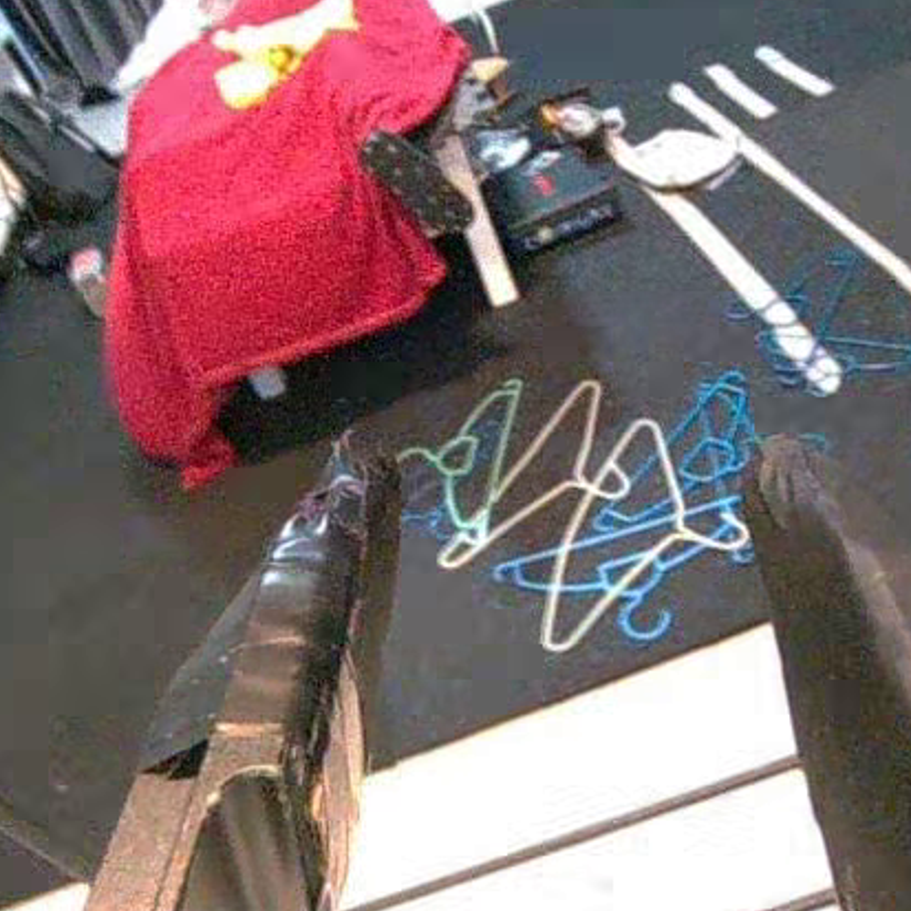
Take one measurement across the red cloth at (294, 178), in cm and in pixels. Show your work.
Real size ≈ 68.5 cm
Opposite edges: (105, 336), (461, 40)
Size in the image = √((461 − 105)² + (336 − 40)²) = 463 px
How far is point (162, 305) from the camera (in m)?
1.239
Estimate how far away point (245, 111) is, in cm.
126.3
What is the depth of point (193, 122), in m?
1.284
